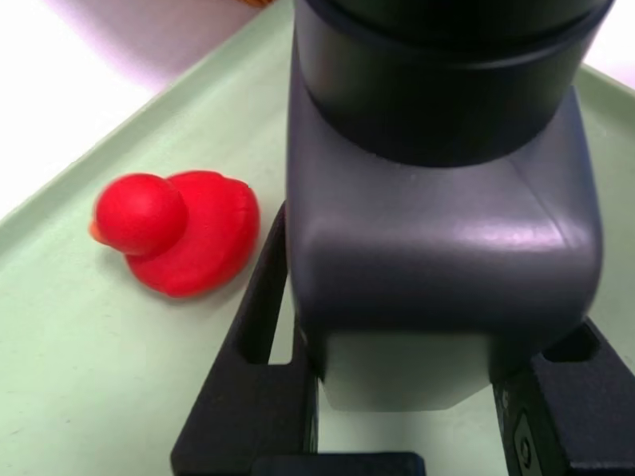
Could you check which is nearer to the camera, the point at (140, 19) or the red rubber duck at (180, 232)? the red rubber duck at (180, 232)
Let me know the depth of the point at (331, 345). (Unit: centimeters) about 7.3 centimeters
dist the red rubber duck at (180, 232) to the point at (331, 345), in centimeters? about 10.9 centimeters
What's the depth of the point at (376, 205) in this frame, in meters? about 0.061 meters
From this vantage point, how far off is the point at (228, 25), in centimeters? about 24.9 centimeters
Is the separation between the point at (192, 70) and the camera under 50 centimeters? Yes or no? yes
